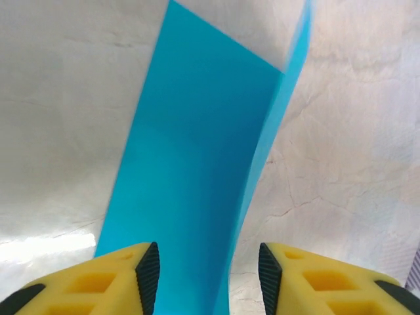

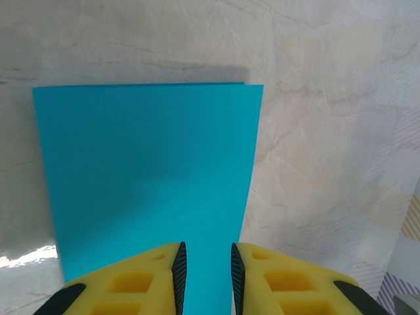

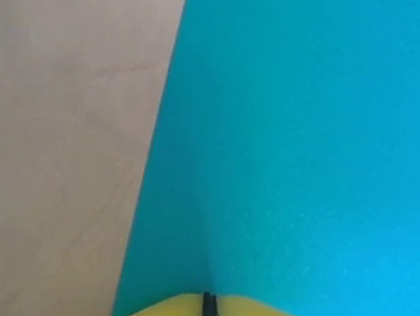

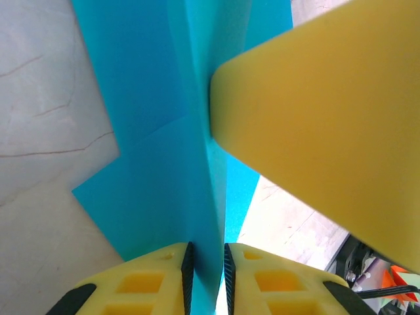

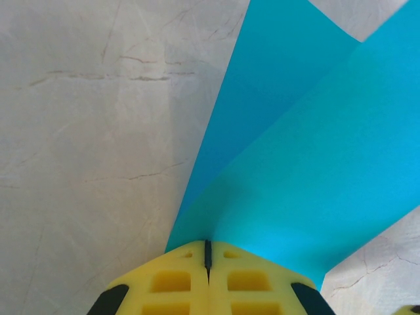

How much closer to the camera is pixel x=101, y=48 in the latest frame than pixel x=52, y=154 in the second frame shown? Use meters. 0.024
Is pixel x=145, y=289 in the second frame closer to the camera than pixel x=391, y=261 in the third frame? Yes.
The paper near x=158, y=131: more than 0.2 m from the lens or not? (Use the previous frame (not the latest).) No.
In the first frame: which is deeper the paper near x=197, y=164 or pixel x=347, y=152 pixel x=347, y=152
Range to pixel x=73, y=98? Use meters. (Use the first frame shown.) 0.109
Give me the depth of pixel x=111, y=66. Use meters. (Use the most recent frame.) 0.063
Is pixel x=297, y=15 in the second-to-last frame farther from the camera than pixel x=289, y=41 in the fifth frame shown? Yes.
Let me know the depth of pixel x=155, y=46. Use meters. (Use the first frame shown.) 0.123
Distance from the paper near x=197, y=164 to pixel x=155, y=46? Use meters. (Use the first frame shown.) 0.067
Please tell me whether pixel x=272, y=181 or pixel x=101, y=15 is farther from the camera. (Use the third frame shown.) pixel x=272, y=181
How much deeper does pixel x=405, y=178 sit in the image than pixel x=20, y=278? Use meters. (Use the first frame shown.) 0.250
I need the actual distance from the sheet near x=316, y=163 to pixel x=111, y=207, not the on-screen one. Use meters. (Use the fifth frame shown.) 0.083
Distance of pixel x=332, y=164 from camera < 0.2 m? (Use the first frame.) No.
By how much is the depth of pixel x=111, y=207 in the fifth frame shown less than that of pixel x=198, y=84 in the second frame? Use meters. 0.043
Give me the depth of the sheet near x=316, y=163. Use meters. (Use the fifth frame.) 0.109
